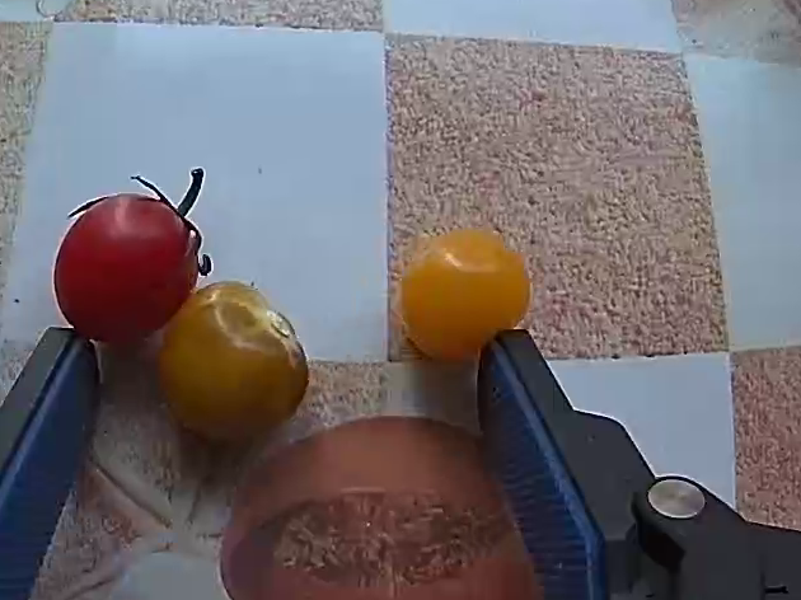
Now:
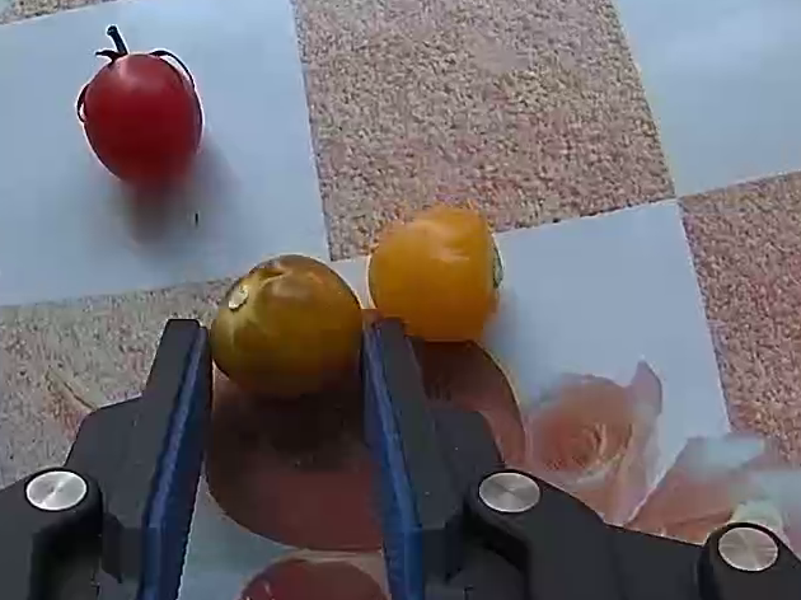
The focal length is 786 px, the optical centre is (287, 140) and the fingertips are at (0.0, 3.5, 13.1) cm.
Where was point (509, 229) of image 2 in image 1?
[569, 358]
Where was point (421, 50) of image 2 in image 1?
[511, 153]
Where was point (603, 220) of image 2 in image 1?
[660, 362]
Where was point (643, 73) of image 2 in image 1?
[718, 219]
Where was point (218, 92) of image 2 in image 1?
[294, 155]
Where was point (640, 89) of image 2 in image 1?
[713, 235]
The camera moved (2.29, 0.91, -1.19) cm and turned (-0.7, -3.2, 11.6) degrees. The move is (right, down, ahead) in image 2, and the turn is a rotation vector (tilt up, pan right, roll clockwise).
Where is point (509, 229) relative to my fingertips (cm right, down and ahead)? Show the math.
Match in image 1: (569, 358)
Lens distortion: too large to triangulate
Depth ≈ 13.6 cm
Right of the camera ≈ 4.0 cm
Down from the camera ≈ 1.6 cm
Offset = (right, down, depth) - fingertips = (4.0, 1.6, 13.6) - (0.0, 3.5, 13.1) = (4.0, -1.9, 0.5) cm
Is that point where the fingertips would close? maybe
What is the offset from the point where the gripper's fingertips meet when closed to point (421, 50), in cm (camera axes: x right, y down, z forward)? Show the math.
Match in image 1: (511, 153)
Lens distortion: small
With the camera's turn undone = (511, 153) rotated by (0.7, 3.2, -11.6) degrees = (556, 93)
Parallax in x = 556 - 421 = 135 px
Pixels from centre = 556 - 287 = 269 px
Depth = (focal length * move right - pixels from centre * move ahead) / parallax = (786 * 2.29 - 269 * (-1.19)) / 135 = (1799.94 - (-320.11)) / 135 = 2120.05 / 135 = 15.7 cm
Right of the camera = (x - centre x) * depth / focal length = (421 - 287) * 15.7 / 786 = 2.7 cm
Down from the camera = (y - centre y) * depth / focal length = (50 - 140) * 15.7 / 786 = -1.8 cm
Offset = (right, down, depth) - fingertips = (2.7, -1.8, 15.7) - (0.0, 3.5, 13.1) = (2.7, -5.3, 2.6) cm
Is that point where the fingertips would close? no
